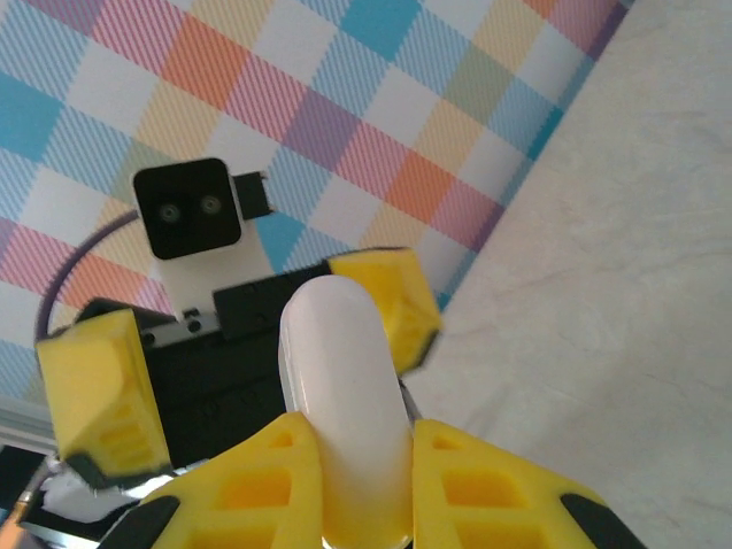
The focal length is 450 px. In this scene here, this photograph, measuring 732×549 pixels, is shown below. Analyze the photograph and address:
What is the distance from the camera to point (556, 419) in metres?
0.450

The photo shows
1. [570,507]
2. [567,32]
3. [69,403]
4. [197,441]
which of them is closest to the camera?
[570,507]

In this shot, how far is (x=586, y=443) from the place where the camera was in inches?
16.19

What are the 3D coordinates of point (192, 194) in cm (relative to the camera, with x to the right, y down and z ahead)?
(-7.6, -3.5, 19.7)

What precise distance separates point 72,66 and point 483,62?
0.557 metres

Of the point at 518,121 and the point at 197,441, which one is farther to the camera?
the point at 518,121

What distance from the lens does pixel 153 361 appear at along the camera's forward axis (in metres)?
0.185

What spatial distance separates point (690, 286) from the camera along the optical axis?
39.0cm

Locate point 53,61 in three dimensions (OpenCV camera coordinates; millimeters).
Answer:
(-387, -264, 550)

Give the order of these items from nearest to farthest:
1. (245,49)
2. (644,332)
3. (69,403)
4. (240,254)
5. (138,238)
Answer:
1. (69,403)
2. (240,254)
3. (644,332)
4. (245,49)
5. (138,238)

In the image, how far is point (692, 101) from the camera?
472 millimetres

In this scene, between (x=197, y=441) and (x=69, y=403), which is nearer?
(x=69, y=403)

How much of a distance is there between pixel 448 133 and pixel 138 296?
20.81 inches

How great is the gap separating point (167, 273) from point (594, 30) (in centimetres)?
76.6

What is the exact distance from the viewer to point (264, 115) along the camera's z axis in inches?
24.56

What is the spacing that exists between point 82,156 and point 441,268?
0.551 m

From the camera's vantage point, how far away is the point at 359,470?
0.080 m

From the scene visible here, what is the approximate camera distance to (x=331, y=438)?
82 millimetres

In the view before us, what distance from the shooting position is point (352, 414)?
0.085m

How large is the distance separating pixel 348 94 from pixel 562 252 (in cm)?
36.0

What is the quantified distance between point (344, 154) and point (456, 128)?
180 millimetres

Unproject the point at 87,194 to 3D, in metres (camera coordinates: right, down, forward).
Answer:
(-0.378, -0.108, 0.604)

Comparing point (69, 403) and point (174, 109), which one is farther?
point (174, 109)
